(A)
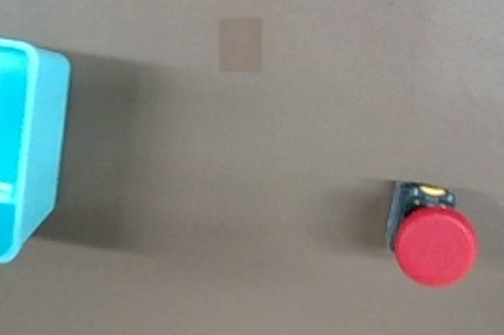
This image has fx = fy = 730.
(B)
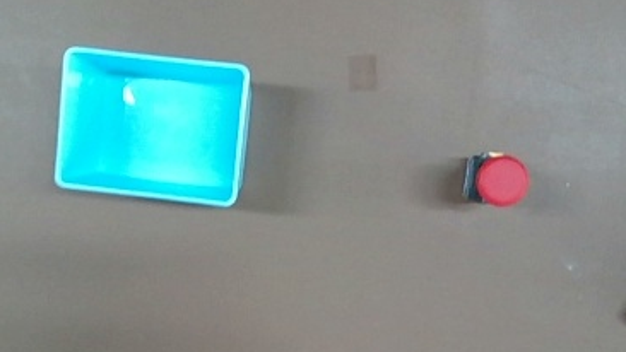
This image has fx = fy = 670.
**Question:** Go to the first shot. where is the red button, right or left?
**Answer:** right

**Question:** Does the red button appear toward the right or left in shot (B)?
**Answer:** right

